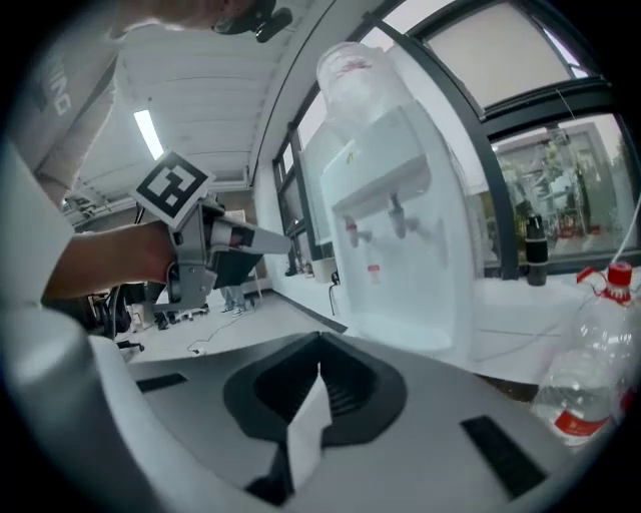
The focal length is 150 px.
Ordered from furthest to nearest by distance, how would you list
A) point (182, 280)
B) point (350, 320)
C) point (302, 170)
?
point (302, 170) > point (350, 320) > point (182, 280)

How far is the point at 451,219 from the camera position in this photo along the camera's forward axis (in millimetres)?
163

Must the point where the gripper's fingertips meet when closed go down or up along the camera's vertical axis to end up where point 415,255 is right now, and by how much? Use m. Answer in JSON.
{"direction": "up", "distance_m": 0.055}

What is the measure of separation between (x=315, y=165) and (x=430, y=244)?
67.37 inches

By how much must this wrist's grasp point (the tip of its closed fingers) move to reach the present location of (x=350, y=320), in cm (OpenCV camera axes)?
(8.3, 11.9, 28.3)

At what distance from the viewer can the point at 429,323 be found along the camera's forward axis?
0.745 ft

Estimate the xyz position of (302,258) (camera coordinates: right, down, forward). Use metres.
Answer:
(-0.307, 0.018, 2.382)

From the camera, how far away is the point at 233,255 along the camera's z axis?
6.97 inches

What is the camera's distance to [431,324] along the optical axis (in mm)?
223

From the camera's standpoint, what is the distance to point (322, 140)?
4.557 ft

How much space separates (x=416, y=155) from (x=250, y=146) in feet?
10.783

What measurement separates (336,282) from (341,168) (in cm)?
92.6

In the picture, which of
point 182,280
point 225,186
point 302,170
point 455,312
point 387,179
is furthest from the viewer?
point 225,186

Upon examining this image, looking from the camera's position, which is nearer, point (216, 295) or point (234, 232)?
point (234, 232)

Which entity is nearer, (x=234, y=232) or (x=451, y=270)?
(x=234, y=232)

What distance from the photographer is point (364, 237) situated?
0.340 m

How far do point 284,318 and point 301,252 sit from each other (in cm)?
106.2

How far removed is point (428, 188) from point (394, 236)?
107 mm

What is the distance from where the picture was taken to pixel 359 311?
0.374 metres

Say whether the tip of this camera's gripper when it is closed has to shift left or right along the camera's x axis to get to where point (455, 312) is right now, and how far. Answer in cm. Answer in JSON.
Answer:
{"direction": "right", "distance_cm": 20.5}

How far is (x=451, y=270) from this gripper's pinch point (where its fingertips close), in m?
0.213

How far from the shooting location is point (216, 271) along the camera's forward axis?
17.1 cm

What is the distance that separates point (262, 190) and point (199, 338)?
7.975 feet

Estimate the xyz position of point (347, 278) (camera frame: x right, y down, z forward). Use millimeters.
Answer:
(63, 54, 378)

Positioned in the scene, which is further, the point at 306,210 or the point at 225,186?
the point at 225,186

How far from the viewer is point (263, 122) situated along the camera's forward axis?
1740mm

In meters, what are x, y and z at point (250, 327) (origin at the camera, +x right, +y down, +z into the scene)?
(-0.782, 0.771, 1.480)
